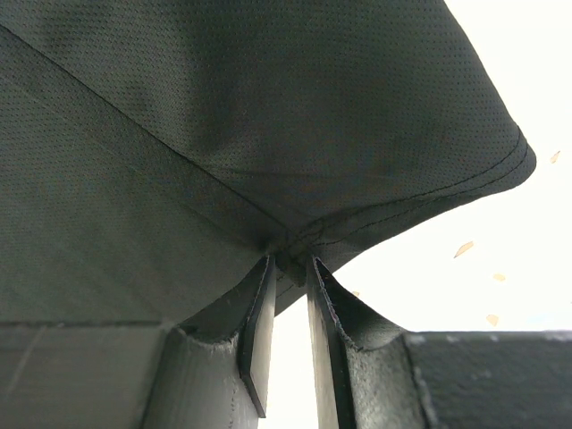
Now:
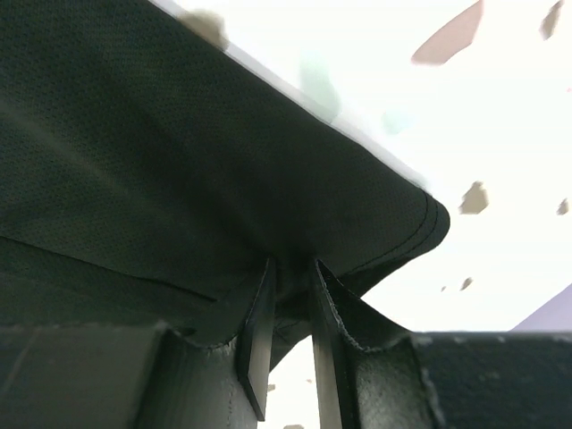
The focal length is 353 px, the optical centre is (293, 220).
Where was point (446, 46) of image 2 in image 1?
out of view
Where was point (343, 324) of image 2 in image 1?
on the gripper
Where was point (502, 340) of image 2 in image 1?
on the gripper
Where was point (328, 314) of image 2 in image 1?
on the gripper
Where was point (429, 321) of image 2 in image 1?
[552, 252]
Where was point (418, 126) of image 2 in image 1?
out of view
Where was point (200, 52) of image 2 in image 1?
out of view
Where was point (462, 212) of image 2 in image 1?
out of view
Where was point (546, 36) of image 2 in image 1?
out of view
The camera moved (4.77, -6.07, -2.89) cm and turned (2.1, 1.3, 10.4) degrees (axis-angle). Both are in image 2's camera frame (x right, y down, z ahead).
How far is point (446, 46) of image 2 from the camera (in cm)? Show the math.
Same point in image 1: out of view, so can't triangulate
Estimated depth ≈ 11.2 cm
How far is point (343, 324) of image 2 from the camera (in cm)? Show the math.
Same point in image 1: it moves with the camera, so can't triangulate
Estimated depth ≈ 8.0 cm
